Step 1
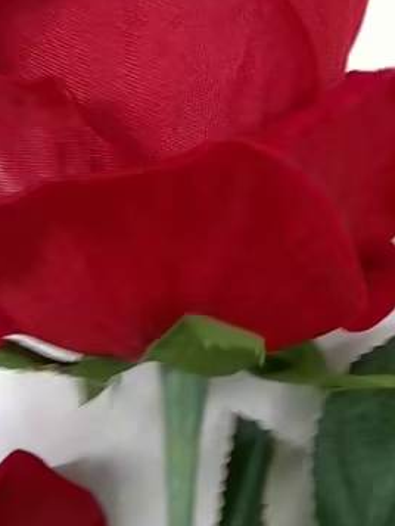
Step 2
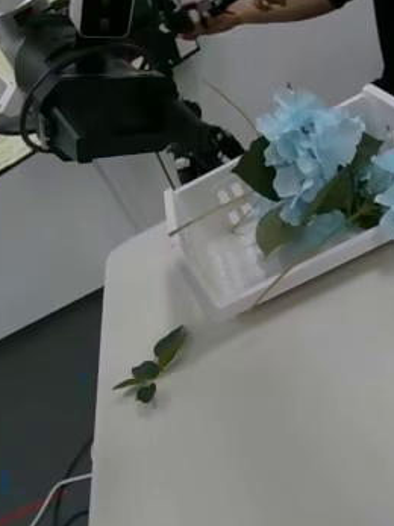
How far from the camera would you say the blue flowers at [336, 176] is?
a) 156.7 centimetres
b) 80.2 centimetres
b) 80.2 centimetres
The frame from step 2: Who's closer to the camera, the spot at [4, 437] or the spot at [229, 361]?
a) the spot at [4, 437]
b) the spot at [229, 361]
b) the spot at [229, 361]
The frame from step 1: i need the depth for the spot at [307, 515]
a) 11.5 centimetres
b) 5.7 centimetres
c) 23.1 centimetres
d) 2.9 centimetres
a) 11.5 centimetres
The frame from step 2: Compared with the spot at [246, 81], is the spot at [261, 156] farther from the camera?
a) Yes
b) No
b) No
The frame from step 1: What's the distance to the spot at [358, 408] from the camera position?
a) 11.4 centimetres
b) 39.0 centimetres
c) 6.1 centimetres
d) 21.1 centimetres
a) 11.4 centimetres
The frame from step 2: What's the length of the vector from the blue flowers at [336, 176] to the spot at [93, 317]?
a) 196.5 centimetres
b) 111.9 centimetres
a) 196.5 centimetres
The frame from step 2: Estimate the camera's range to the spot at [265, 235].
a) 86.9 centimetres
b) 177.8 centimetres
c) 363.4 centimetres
a) 86.9 centimetres
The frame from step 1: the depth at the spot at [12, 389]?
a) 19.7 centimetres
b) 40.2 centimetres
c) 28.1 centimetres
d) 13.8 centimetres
d) 13.8 centimetres
